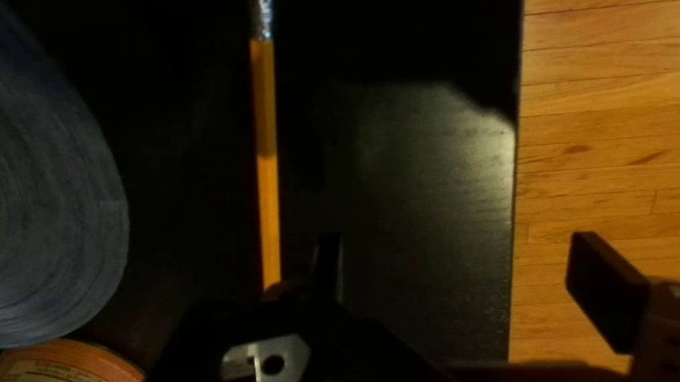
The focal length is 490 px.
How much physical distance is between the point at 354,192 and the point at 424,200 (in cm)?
2.8

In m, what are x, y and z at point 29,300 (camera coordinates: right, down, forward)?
(-0.102, 0.036, 0.167)

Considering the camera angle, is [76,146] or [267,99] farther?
[267,99]

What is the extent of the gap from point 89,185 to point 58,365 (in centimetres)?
13.5

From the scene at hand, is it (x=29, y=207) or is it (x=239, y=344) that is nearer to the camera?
(x=239, y=344)

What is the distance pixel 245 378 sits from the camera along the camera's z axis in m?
0.11

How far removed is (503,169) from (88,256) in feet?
0.47

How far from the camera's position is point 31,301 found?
0.17 m

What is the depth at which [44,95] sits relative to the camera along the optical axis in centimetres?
12.6

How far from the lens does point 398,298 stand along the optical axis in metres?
0.22

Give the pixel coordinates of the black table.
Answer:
(424, 221)

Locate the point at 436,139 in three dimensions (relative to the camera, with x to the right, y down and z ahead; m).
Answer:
(0.035, -0.019, 0.175)

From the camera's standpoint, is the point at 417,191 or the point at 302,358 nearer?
the point at 302,358

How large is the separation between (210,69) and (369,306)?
0.401ft

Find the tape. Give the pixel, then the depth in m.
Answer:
(59, 202), 0.144 m

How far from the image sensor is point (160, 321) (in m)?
0.24

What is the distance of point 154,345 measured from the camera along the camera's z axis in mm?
250

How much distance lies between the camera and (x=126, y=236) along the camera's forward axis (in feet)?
0.49

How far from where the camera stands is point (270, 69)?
165 millimetres

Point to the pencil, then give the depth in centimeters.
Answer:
(265, 128), 17.6 centimeters

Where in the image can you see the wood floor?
[638,155]
